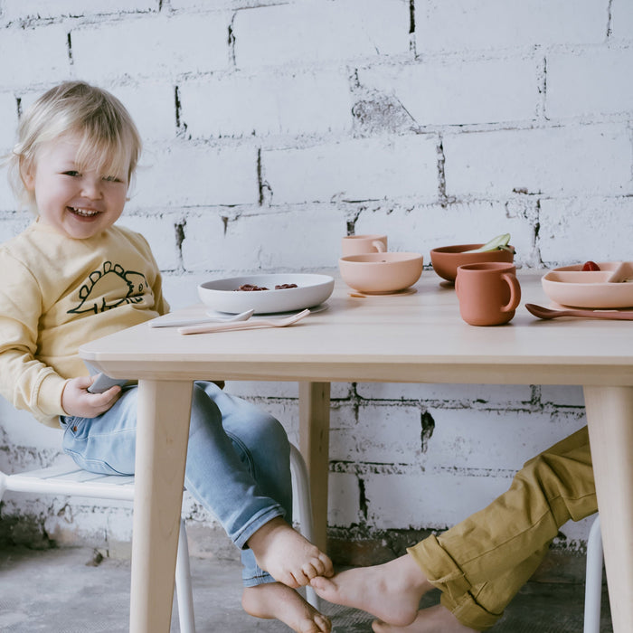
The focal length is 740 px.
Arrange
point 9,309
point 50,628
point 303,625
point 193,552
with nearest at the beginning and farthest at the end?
point 303,625 → point 9,309 → point 50,628 → point 193,552

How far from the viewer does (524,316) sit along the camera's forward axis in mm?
906

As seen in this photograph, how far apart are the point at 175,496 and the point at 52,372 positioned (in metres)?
0.37

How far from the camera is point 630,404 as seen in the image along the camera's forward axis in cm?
75

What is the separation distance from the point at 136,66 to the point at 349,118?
0.47 metres

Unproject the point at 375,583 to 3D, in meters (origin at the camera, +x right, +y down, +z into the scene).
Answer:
(0.08, 0.37, 1.02)

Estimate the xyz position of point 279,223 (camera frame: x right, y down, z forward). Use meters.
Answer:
(-0.08, -0.20, 1.56)

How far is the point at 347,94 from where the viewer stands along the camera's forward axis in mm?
1498

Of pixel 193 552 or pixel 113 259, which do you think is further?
pixel 193 552

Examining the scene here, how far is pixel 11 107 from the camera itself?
1.63 meters

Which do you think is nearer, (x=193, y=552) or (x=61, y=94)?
(x=61, y=94)

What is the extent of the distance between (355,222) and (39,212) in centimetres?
62

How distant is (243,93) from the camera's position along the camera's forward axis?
5.03ft

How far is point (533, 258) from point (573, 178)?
172 millimetres

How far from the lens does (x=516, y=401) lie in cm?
152

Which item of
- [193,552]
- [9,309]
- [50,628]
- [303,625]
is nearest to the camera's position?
[303,625]

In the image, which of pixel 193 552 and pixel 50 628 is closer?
pixel 50 628

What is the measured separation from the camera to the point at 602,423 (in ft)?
2.52

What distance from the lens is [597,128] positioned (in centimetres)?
142

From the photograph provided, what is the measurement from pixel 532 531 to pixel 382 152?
0.81 meters

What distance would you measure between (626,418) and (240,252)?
3.28ft

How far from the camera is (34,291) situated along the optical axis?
122 cm

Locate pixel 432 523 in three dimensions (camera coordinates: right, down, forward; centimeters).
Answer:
(25, 45, 160)
